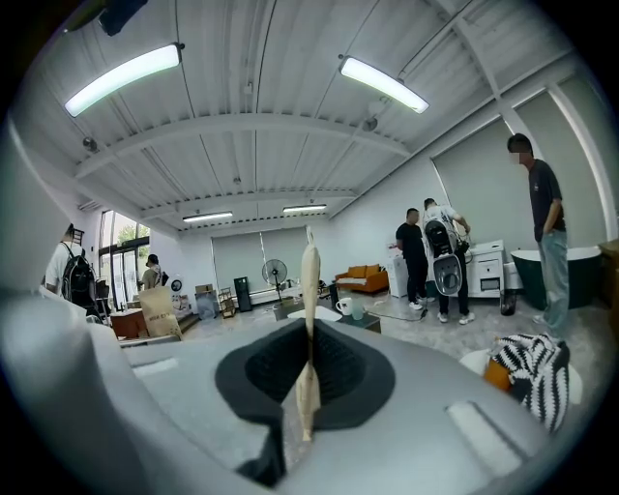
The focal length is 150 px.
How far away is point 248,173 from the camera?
2469 millimetres

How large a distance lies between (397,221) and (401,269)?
3.742ft

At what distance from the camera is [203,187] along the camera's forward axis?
244.5cm

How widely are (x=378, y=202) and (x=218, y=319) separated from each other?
18.087ft

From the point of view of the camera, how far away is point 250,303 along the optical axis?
4.178 metres

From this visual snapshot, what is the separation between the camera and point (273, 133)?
1718 mm

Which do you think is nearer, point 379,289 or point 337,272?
point 379,289

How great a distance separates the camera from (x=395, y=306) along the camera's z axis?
7.915 feet

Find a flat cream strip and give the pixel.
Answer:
[309,289]

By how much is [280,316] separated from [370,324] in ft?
2.350

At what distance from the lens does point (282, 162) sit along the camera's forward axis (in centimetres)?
241.9

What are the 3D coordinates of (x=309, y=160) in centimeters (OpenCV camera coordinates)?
(-4.0, -160.4, 250.3)

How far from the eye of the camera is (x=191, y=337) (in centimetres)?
234.2

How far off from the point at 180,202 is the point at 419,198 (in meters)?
5.281

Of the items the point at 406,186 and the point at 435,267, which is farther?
the point at 406,186

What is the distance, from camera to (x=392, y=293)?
3022 millimetres

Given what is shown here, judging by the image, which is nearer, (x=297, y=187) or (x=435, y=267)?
(x=435, y=267)

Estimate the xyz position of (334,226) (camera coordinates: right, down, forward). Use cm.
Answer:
(94.0, -82.0, 589.2)
